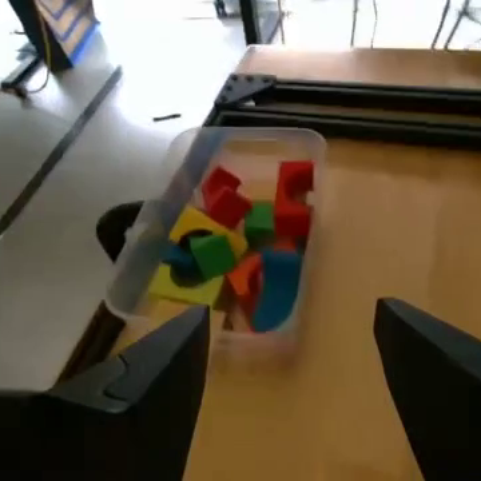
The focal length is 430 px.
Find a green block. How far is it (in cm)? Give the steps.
Location: (211, 249)
Endpoints: (206, 237), (222, 272)
Size in pixels = sqrt((222 - 206)**2 + (272 - 237)**2) = 38 px
Real size ~ 3.2 cm
Depth = focal length * real size / size in pixels = 430 * 3.2 / 38 = 36.2 cm
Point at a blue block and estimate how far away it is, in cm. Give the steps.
Location: (282, 262)
Endpoints: (272, 328), (282, 251)
Size in pixels = sqrt((282 - 272)**2 + (328 - 251)**2) = 78 px
Real size ~ 5.8 cm
Depth = focal length * real size / size in pixels = 430 * 5.8 / 78 = 32.0 cm
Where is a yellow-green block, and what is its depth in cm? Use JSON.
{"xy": [199, 294], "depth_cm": 34.4}
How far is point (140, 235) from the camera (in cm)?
37.3
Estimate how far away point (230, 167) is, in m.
0.466
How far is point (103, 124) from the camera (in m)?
2.066
